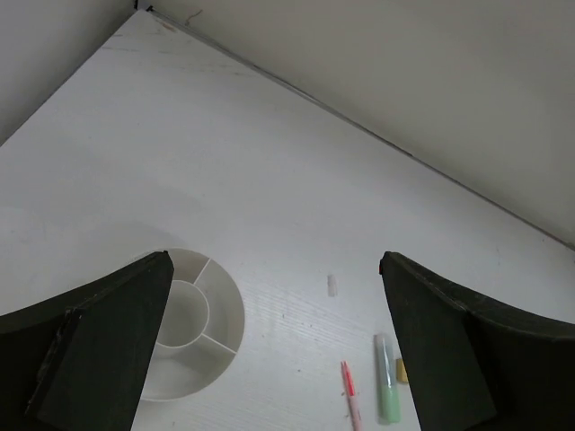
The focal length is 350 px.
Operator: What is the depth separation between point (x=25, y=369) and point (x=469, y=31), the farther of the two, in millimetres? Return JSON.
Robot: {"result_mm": 464}
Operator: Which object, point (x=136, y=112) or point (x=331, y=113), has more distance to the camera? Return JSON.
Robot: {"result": "point (x=331, y=113)"}
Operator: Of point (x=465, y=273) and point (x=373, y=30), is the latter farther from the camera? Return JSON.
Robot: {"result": false}
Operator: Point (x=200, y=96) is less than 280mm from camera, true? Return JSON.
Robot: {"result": false}
